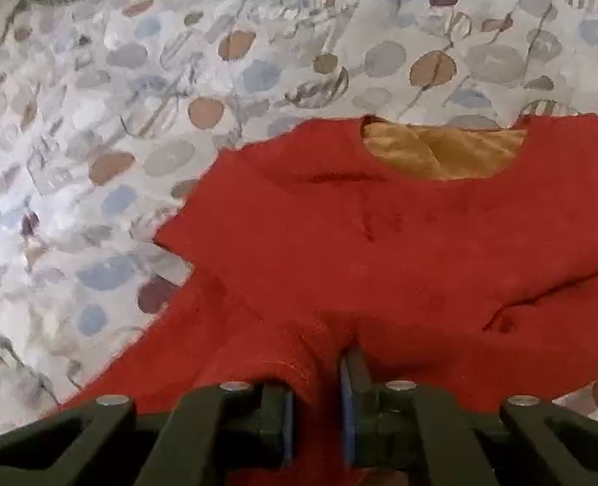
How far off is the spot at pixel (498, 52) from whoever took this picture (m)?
0.635 m

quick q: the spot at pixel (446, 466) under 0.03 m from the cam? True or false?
false

